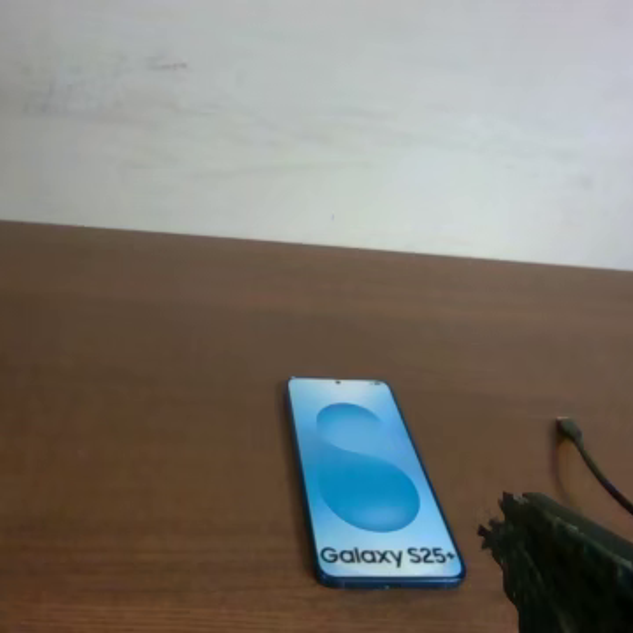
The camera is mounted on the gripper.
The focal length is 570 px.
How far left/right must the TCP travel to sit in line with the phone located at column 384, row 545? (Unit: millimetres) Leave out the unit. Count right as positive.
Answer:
+70
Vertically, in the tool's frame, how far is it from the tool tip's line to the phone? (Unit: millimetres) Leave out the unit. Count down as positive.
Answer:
+163
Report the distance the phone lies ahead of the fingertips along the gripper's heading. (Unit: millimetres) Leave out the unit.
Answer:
142
